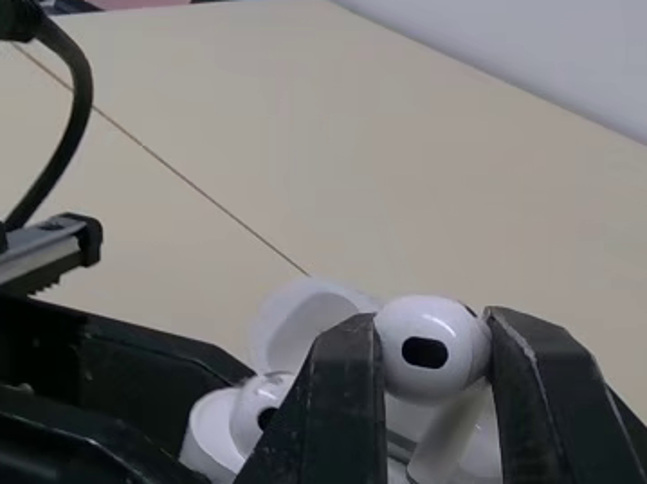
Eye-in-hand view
Would you say the point at (372,378) or the point at (590,139) is farther from the camera? -> the point at (590,139)
Depth to the point at (262,238), please. A rough figure will do. -> 44 cm
Check whether the distance from the camera to the point at (530,355) exceeds 5.5 cm. -> yes
Out of the point at (559,137) and the point at (572,432), which one is the farther away? -> the point at (559,137)
What distance separates the point at (433,384) from the camera? A rough figure will do. -> 9 cm
From the point at (530,355), how far is the point at (559,137)? A rough figure will do. -> 59 cm
